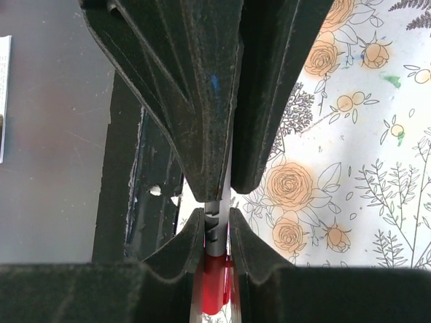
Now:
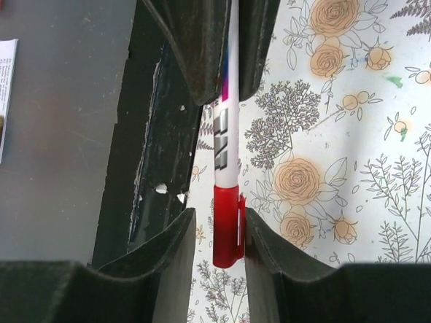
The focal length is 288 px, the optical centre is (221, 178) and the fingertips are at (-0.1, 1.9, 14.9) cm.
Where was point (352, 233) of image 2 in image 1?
[345, 241]
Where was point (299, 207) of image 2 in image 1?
[291, 213]
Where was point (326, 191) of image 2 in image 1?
[319, 197]
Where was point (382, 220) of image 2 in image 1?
[376, 229]
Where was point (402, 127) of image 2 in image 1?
[399, 130]
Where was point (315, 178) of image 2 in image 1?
[308, 184]
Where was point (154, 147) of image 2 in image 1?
[147, 148]
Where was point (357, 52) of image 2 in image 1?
[353, 49]
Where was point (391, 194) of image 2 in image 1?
[386, 202]
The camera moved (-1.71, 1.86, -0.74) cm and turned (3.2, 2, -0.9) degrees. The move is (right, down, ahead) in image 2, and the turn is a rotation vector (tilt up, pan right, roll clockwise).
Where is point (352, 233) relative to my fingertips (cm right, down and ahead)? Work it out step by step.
In image 1: (345, 241)
Lens distortion: small
Without the rotation = (345, 241) rotated by (-3.2, -2, 0.9) degrees = (334, 259)
Shift in y = 259 - 233 = 26 px
Pixels from centre = 259 - 178 = 81 px
Depth = (focal length * move down - pixels from centre * move ahead) / shift = (288 * 1.86 - 81 * (-0.74)) / 26 = (535.68 - (-59.94)) / 26 = 595.62 / 26 = 22.9 cm
Right of the camera ≈ 10.5 cm
Down from the camera ≈ 4.5 cm
From the fingertips = (right, down, depth) - fingertips = (10.5, 4.5, 22.9) - (-0.1, 1.9, 14.9) = (10.6, 2.6, 8.0) cm
If I closed now, would that point be between the fingertips? no
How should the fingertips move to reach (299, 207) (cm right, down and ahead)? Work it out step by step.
In image 1: (291, 213)
Lens distortion: small
Without the rotation = (291, 213) rotated by (-3.2, -2, 0.9) degrees = (280, 230)
Shift in y = 230 - 207 = 23 px
Pixels from centre = 230 - 178 = 52 px
Depth = (focal length * move down - pixels from centre * move ahead) / shift = (288 * 1.86 - 52 * (-0.74)) / 23 = (535.68 - (-38.48)) / 23 = 574.16 / 23 = 25.0 cm
Right of the camera = (x - centre x) * depth / focal length = (299 - 221) * 25.0 / 288 = 6.8 cm
Down from the camera = (y - centre y) * depth / focal length = (207 - 178) * 25.0 / 288 = 2.5 cm
From the fingertips = (right, down, depth) - fingertips = (6.8, 2.5, 25.0) - (-0.1, 1.9, 14.9) = (6.9, 0.6, 10.1) cm
If I closed now, would that point be between the fingertips? no
